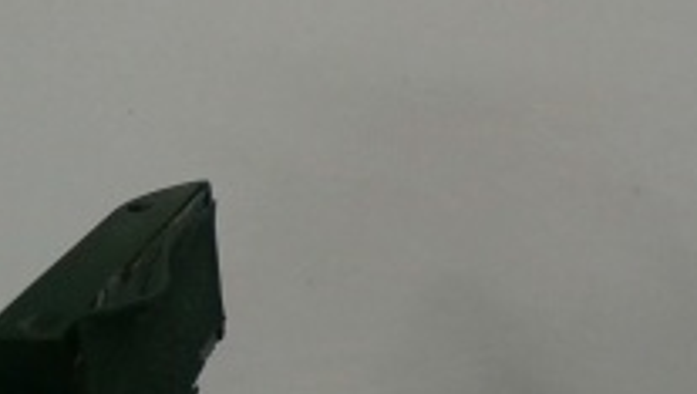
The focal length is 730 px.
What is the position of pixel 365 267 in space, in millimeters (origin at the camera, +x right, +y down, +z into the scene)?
(4, 14, 150)

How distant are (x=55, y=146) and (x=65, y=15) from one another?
4.2 centimetres

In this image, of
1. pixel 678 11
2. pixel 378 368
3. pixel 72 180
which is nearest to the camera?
pixel 378 368

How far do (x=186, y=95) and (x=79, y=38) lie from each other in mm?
34

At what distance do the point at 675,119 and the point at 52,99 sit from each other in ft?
0.479

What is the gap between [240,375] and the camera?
139 mm

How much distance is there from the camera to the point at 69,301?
0.072 meters

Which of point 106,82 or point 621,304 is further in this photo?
point 106,82

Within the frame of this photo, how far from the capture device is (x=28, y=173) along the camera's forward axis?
0.544 feet

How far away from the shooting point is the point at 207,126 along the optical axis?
171 millimetres

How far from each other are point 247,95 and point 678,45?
10.9 cm

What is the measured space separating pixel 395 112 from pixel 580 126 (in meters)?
0.044

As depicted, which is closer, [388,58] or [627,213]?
[627,213]

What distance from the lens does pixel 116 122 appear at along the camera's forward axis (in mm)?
172

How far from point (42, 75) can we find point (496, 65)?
0.108m

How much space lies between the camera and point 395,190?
0.159 m

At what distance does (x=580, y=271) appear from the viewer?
0.146 meters

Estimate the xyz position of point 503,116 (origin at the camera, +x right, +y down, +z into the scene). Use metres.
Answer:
(0.037, -0.019, 0.169)

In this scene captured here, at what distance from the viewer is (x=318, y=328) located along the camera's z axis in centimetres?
14.3

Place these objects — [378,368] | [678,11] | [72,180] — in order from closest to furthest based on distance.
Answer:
1. [378,368]
2. [72,180]
3. [678,11]

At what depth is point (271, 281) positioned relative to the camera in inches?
5.87

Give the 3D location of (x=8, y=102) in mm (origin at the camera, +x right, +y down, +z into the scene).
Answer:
(-77, -22, 177)

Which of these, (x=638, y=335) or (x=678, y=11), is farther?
(x=678, y=11)
